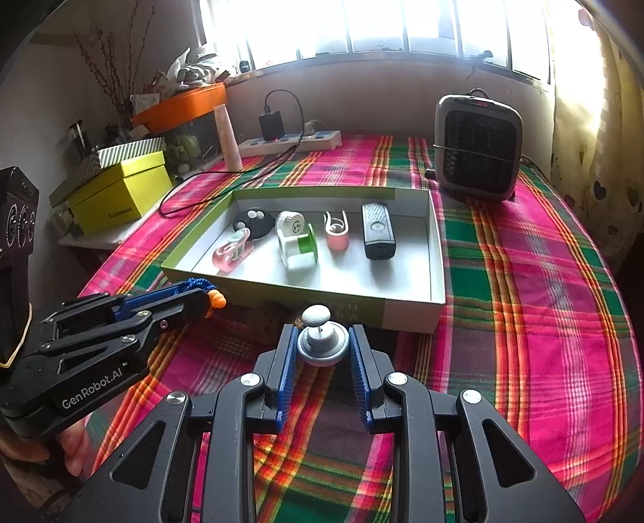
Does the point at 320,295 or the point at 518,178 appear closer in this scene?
the point at 320,295

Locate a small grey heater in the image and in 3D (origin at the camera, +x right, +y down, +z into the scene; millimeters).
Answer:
(477, 147), at (189, -147, 226)

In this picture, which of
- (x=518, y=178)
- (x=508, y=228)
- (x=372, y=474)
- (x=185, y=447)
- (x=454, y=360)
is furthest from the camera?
(x=518, y=178)

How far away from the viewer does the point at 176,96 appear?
0.408 m

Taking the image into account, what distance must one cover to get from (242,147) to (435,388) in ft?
1.962

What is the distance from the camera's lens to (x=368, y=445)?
0.114 meters

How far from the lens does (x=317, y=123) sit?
509mm

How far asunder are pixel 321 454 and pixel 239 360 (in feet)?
0.293

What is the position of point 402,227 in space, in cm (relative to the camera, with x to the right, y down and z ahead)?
(8.5, -4.3, 24.3)

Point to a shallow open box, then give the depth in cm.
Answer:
[437,249], 17.5 cm

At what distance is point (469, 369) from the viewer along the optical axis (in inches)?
5.26

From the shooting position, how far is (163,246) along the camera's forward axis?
0.985 feet

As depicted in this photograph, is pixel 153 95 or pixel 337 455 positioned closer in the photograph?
pixel 337 455

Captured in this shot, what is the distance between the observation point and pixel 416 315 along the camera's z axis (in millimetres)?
146

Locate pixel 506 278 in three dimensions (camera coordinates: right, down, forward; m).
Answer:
(0.169, 0.008, 0.179)

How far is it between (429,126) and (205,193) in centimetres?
53.3

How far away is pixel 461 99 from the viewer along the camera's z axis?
20.5 centimetres

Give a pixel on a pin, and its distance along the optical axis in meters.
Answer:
[322, 342], 0.107 meters

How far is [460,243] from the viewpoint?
219 millimetres

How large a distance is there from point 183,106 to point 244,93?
20.2cm
